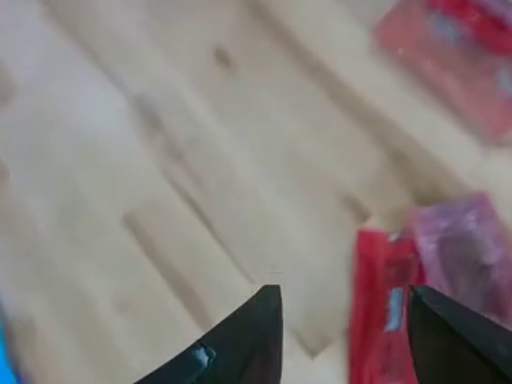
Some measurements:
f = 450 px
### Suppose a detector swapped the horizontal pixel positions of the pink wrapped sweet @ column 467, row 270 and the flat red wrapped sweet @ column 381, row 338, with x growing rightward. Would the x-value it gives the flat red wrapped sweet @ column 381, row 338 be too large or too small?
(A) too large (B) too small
(A)

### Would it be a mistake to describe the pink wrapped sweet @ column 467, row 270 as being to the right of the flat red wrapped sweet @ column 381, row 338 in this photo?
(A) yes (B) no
(B)

